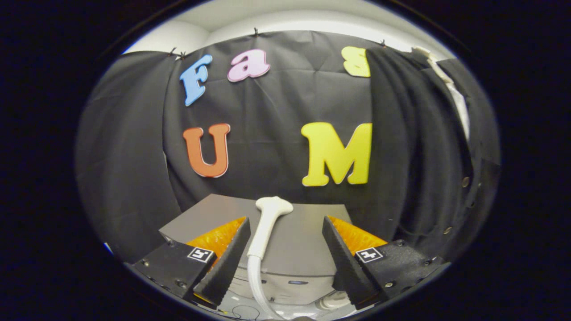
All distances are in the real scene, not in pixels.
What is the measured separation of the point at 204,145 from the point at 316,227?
0.632 m

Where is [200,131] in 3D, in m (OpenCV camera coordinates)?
(-0.440, -0.175, 0.595)

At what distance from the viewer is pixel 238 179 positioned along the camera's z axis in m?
0.644

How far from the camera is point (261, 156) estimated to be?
616mm

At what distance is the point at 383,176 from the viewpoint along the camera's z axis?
50.6 centimetres

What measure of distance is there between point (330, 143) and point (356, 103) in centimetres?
24.8

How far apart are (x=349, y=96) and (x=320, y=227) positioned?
1.942 feet

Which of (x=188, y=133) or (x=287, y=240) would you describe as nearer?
(x=287, y=240)

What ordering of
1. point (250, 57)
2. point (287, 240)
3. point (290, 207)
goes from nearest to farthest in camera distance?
point (287, 240) < point (290, 207) < point (250, 57)

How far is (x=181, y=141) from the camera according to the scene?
60.4 cm

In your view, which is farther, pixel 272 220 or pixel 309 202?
pixel 309 202

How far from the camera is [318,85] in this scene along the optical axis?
0.533 meters

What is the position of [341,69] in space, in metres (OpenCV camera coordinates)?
(0.249, -0.507, 0.507)

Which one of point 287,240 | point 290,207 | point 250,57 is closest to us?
point 287,240

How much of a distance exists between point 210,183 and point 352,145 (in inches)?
28.21

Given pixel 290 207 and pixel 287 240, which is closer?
pixel 287 240

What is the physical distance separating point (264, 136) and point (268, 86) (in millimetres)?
258

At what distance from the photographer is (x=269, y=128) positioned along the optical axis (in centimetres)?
58.4

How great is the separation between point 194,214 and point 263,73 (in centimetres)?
68.7

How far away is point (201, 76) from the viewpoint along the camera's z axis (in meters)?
0.517

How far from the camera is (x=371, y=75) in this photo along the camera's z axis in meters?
0.471

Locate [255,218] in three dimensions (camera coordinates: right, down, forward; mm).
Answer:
(-91, 172, 349)

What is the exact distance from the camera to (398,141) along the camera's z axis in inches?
17.56
